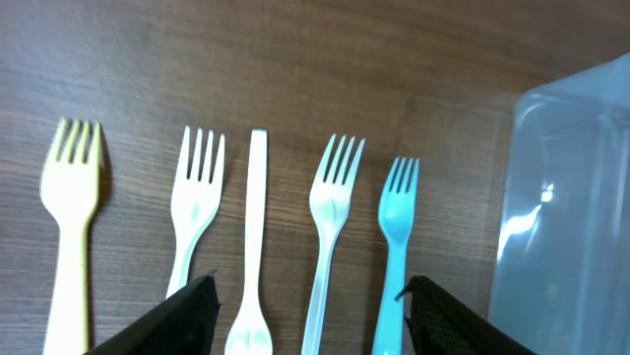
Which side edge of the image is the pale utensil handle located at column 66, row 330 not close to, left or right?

Right.

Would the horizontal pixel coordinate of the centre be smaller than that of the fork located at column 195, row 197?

No.

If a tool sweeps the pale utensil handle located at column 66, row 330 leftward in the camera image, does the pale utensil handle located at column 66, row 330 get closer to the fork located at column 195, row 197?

No.

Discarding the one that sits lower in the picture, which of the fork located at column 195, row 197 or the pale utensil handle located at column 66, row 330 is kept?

The fork.

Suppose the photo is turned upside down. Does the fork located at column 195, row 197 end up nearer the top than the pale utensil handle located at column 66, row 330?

No.

